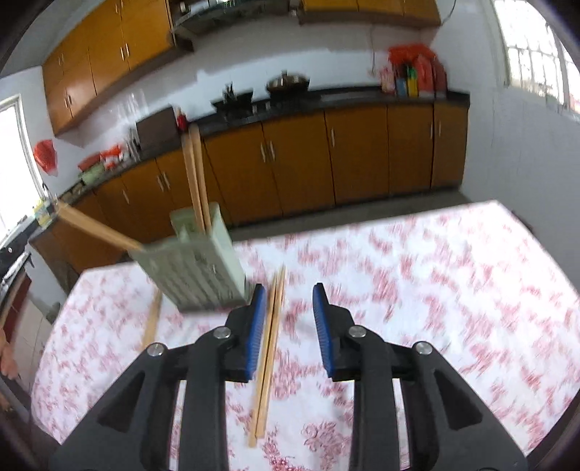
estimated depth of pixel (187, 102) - 5.0 feet
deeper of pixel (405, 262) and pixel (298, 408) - pixel (405, 262)
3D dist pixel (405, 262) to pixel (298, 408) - 0.9 feet
